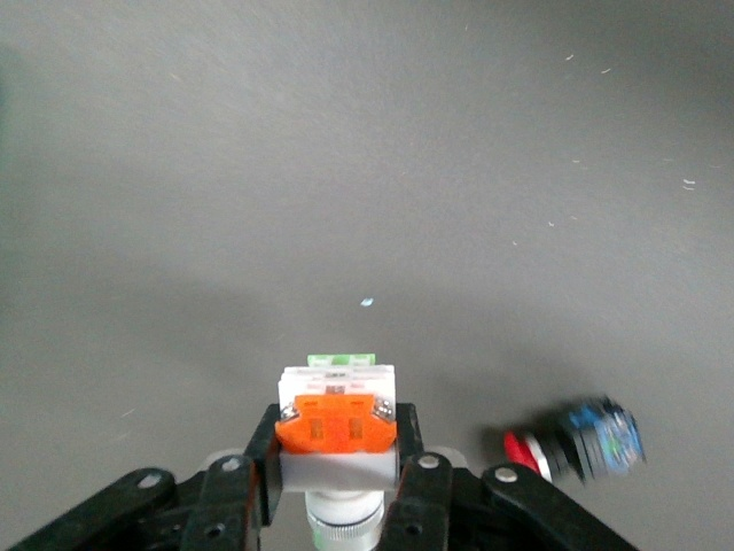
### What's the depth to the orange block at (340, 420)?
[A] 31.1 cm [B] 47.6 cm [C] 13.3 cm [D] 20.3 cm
[C]

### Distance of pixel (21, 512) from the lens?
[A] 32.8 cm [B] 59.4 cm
[A]

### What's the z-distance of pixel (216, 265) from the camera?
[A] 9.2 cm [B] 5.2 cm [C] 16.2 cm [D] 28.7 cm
[D]

